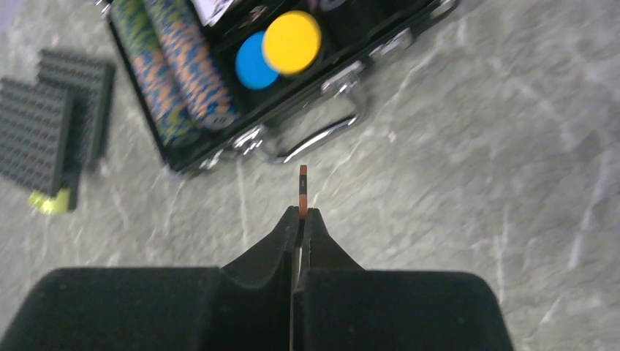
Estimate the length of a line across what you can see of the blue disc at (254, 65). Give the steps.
True span: about 4.8 cm
Edges: (246, 40), (263, 89)
Span in the image = sqrt((263 - 246)^2 + (89 - 40)^2) = 52 px
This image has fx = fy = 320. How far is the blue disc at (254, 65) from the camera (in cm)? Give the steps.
Depth = focal length * true span / span in the image = 320 * 4.8 / 52 = 29.5 cm
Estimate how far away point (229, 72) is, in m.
0.299
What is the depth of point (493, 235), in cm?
23.8
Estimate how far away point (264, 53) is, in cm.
28.9
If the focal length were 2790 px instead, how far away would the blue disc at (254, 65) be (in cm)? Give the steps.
Depth = focal length * true span / span in the image = 2790 * 4.8 / 52 = 257.5 cm
